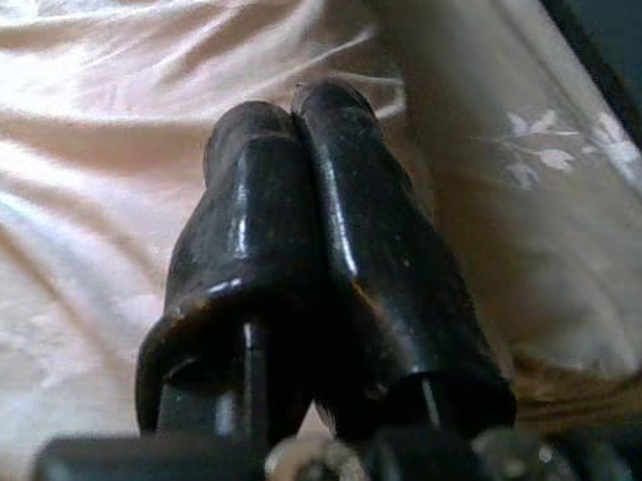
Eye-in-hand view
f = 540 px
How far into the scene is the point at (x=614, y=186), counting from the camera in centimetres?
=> 39.3 cm.
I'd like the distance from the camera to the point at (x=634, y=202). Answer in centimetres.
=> I'd estimate 38.4 cm.
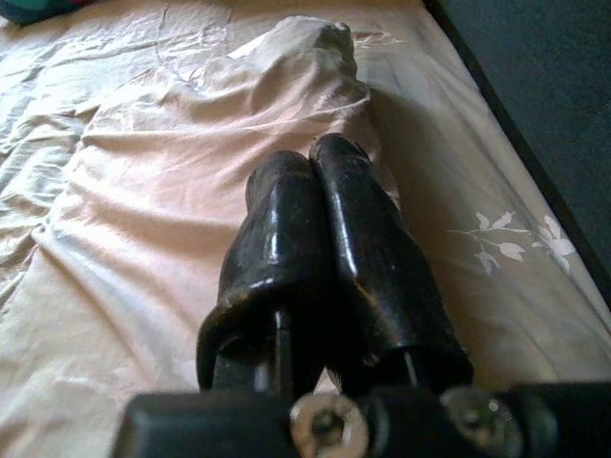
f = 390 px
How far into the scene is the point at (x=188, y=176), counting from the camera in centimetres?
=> 36.1 cm.
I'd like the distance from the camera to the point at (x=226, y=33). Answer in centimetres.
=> I'd estimate 75.8 cm.
